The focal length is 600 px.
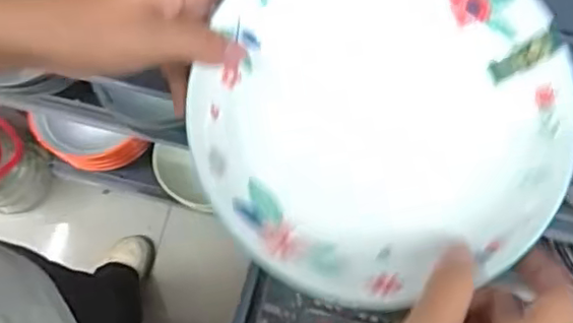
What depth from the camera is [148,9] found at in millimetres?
304

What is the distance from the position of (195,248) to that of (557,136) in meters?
0.99

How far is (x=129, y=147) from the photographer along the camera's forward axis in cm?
102.6

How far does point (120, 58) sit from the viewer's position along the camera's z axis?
0.31 m

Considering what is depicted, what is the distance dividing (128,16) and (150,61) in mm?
25

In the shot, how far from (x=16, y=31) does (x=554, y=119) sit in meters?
0.28

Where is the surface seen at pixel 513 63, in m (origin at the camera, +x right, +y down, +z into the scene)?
(0.129, -0.056, 0.331)

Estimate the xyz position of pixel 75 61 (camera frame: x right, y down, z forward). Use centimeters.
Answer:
(-10.8, -5.2, 31.1)

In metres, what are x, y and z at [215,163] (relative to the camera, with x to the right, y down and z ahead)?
(-0.036, 0.000, 0.318)

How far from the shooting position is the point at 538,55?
320 millimetres

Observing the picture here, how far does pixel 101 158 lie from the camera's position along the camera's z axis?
1.04 meters

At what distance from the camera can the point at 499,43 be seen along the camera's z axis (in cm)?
33.3

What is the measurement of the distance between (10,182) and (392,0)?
3.490 feet

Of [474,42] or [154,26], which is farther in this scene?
[474,42]

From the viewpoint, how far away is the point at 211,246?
4.045 feet

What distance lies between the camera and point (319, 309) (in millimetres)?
782

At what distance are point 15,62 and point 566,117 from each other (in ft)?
0.95

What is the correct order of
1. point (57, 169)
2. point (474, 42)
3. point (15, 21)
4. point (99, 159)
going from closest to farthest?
point (15, 21), point (474, 42), point (99, 159), point (57, 169)

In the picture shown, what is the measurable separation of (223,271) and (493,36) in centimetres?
97.1

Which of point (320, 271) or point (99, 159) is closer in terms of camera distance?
point (320, 271)

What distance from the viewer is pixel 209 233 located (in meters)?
1.23

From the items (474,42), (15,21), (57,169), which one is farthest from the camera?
(57,169)
